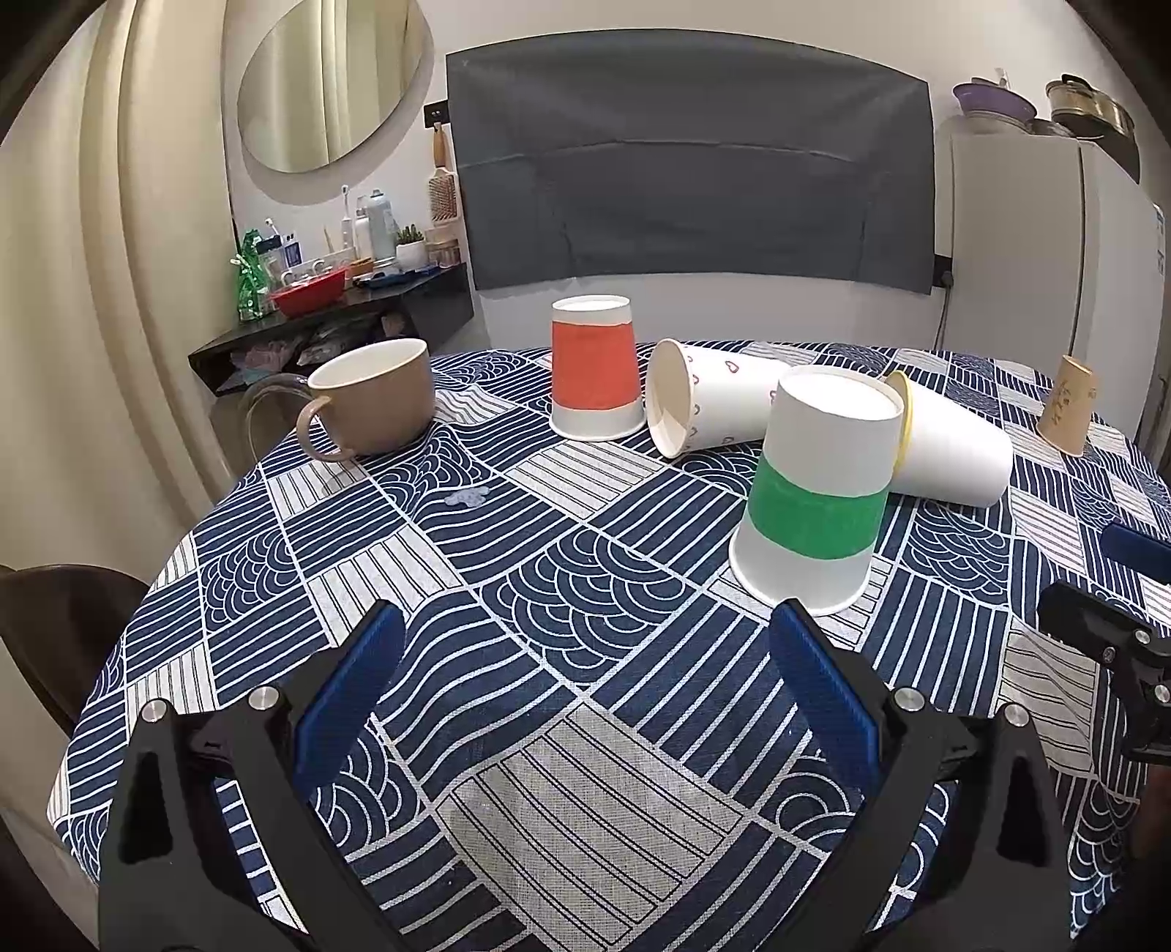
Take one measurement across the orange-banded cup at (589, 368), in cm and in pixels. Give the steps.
Physical span ≈ 5.8 cm
Endpoints: (552, 368), (637, 368)
Apparent span = 637 − 552 = 85 px
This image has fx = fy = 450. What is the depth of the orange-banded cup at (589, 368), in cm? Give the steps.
Depth = focal length × physical span / apparent span = 450 × 5.8 / 85 = 30.7 cm
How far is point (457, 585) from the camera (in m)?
0.206
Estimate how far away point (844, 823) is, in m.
0.096
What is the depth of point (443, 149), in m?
0.778
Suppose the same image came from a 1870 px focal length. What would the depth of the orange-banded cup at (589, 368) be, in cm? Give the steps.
Depth = focal length × physical span / apparent span = 1870 × 5.8 / 85 = 127.6 cm
